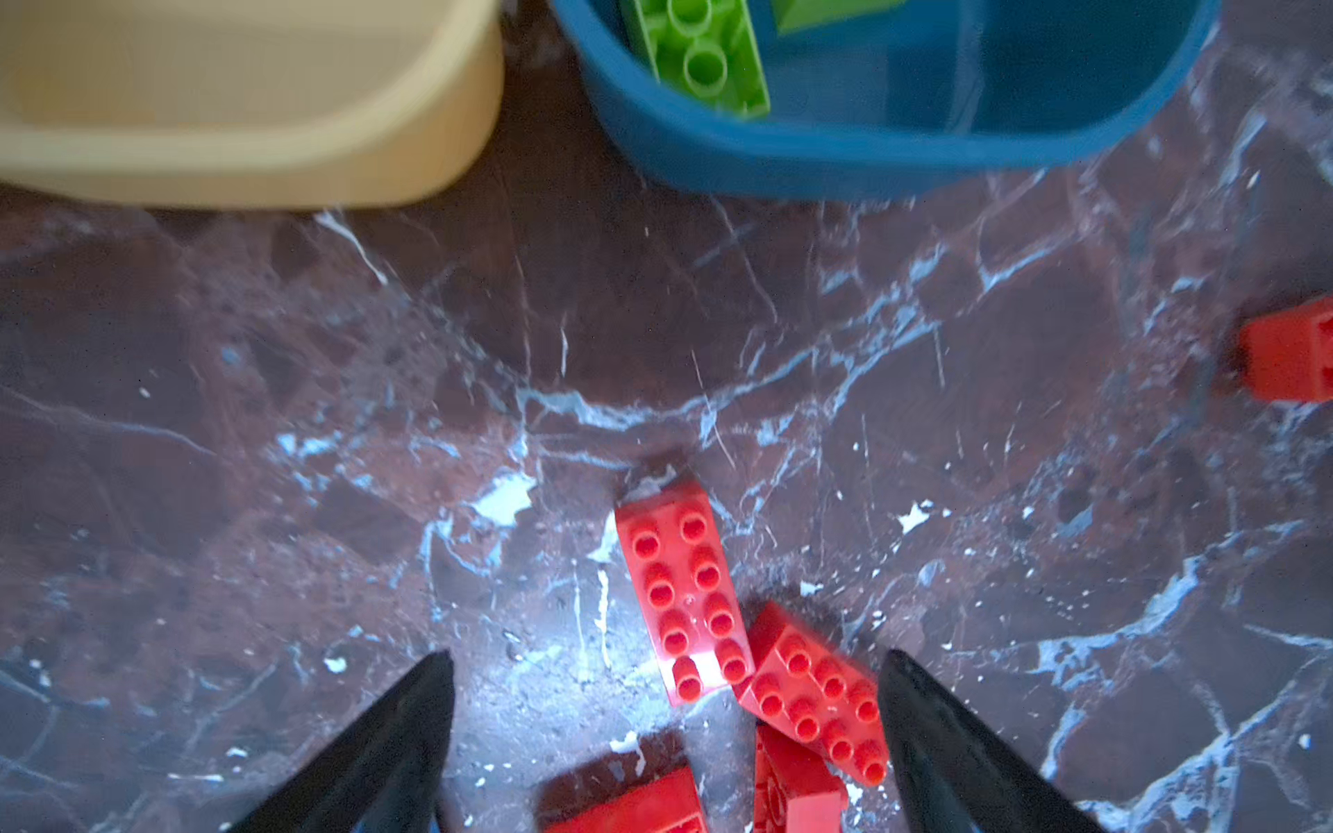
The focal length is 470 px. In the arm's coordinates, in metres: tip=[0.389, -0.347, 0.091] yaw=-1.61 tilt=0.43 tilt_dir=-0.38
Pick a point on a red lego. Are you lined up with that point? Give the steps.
Red lego: pixel (668, 530)
Going straight down, the gripper lands at: (631, 569)
Offset right in the image ≈ 0.013 m
Offset up in the image ≈ 0.012 m
Image right, in the arm's axes = (cos(yaw), sin(yaw)) = (cos(-1.61), sin(-1.61)) = (-0.039, -0.999)
Image up, in the arm's axes = (-sin(yaw), cos(yaw)) = (0.999, -0.039)
Move = offset right × image right + offset up × image up = 0.013 × (-0.039, -0.999) + 0.012 × (0.999, -0.039) = (0.011, -0.013) m
Goal = tip + move = (0.389, -0.347) + (0.011, -0.013) = (0.400, -0.360) m
Distance to move = √(0.011² + (-0.013)²) = 0.017 m
Lined up (within 0.02 m)? 0.017 < 0.02, so yes
